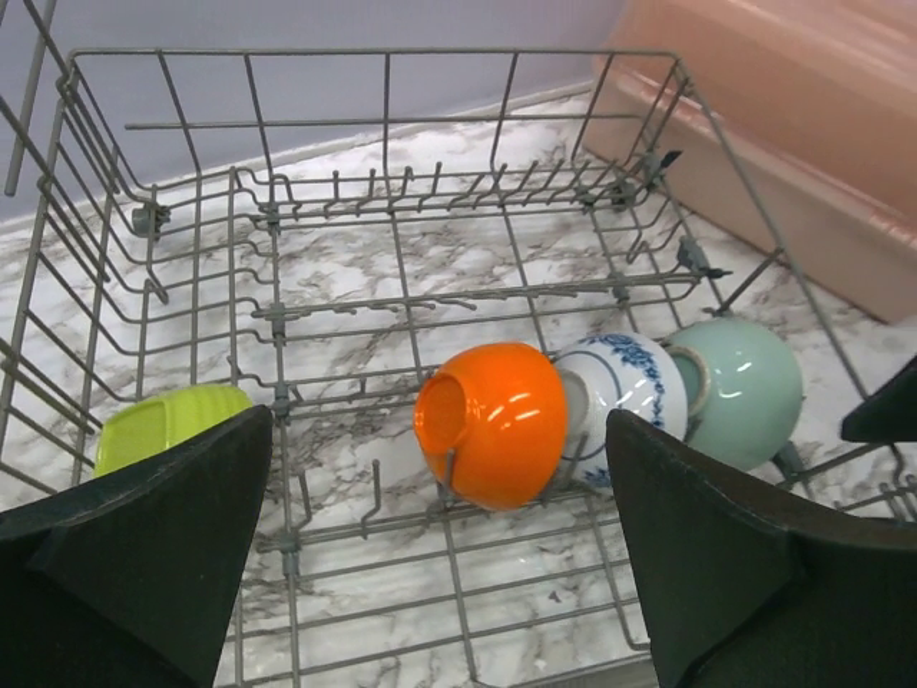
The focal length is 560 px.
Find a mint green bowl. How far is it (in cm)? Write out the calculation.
Location: (740, 371)
Edges: (722, 317), (757, 465)
Span in the image = sqrt((757 - 722)^2 + (465 - 317)^2) = 152 px
Physical span ≈ 10.7 cm
Distance from the camera = focal length * physical span / span in the image = 560 * 10.7 / 152 = 39.4 cm
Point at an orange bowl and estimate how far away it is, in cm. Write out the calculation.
Location: (492, 407)
Edges: (490, 344), (490, 508)
Span in the image = 508 - 344 = 164 px
Physical span ≈ 10.7 cm
Distance from the camera = focal length * physical span / span in the image = 560 * 10.7 / 164 = 36.5 cm
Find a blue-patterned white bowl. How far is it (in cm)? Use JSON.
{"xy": [609, 371], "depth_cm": 36.7}
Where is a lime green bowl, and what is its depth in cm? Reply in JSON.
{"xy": [158, 423], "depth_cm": 33.1}
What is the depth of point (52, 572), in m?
0.07
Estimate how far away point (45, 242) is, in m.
0.51
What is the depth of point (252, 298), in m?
0.47
